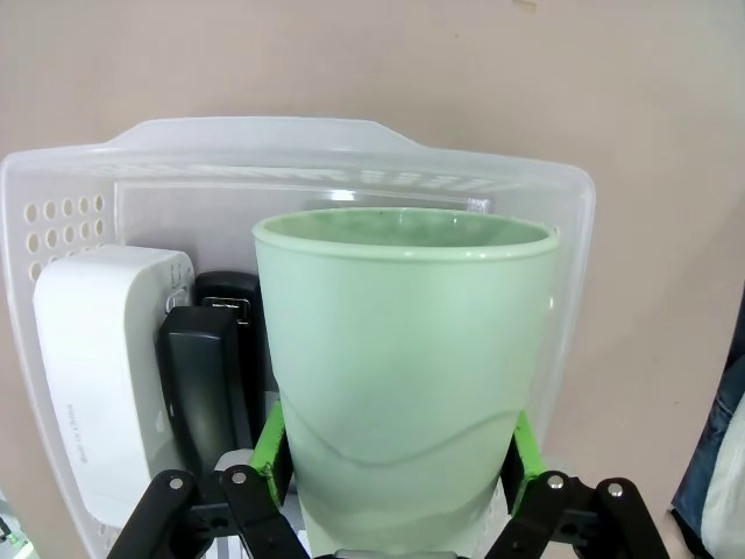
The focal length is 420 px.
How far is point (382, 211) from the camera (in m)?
0.13
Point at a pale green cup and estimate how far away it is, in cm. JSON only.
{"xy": [408, 313], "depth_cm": 7.4}
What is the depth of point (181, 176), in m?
0.18
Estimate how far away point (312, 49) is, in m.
0.17
